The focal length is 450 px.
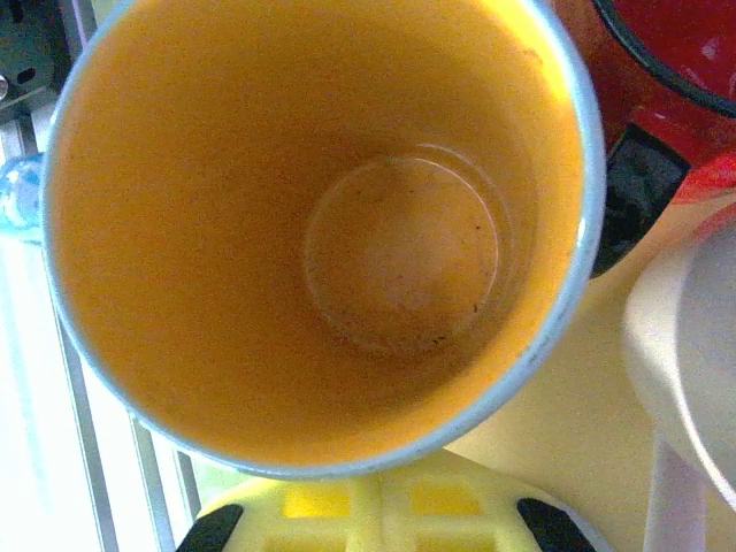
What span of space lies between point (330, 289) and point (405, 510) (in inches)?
3.34

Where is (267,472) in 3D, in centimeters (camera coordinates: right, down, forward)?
(-1.3, 2.4, 5.5)

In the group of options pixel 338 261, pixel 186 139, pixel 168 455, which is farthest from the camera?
pixel 168 455

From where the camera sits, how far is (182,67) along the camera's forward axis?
74mm

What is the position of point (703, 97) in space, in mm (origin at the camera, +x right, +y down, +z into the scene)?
(66, -35, 87)

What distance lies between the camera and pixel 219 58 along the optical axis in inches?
3.03

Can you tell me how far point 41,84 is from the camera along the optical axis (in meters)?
0.216

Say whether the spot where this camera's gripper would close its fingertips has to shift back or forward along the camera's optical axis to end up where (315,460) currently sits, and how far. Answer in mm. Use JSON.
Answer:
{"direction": "back", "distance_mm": 37}

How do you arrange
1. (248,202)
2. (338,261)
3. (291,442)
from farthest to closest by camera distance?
(338,261)
(248,202)
(291,442)

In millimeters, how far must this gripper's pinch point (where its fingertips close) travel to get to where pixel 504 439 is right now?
89

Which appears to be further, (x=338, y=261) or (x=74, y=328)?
(x=338, y=261)

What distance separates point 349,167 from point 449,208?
0.106ft

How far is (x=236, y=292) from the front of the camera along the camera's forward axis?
0.100 meters

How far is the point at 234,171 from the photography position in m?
0.099

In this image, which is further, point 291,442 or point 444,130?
point 444,130

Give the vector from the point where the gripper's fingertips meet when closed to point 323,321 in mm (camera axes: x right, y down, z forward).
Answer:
(-16, -23, 44)

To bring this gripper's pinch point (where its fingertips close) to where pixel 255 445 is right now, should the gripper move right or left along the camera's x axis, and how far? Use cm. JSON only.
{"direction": "left", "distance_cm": 1.7}

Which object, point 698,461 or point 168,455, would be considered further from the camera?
point 168,455

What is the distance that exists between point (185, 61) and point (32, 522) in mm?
246

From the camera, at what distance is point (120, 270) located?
73 millimetres

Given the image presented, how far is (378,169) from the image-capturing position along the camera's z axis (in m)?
0.137

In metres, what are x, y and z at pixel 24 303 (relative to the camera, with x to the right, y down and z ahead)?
(-0.173, 0.013, 0.221)

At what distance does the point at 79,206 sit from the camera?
0.224ft

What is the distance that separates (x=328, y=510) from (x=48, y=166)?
6.8cm

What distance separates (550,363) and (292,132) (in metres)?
0.120

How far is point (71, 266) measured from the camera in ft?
0.216

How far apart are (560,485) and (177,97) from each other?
0.168 m
